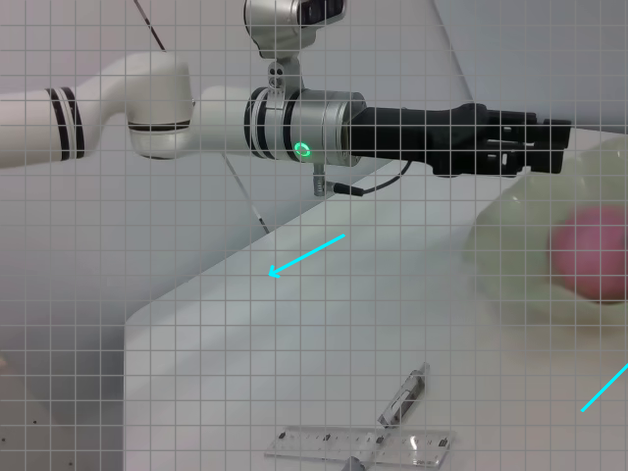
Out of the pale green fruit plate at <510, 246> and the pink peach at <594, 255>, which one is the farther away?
The pale green fruit plate
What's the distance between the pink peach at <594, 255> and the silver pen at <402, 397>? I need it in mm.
161 mm
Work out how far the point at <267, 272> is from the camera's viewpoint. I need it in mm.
750 mm
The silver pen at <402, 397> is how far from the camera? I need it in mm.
418 mm
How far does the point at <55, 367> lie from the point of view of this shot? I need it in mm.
848 mm
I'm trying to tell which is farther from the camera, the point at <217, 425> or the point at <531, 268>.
The point at <217, 425>
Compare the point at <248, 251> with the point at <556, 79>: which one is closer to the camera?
The point at <556, 79>
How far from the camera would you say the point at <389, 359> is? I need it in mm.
480 mm
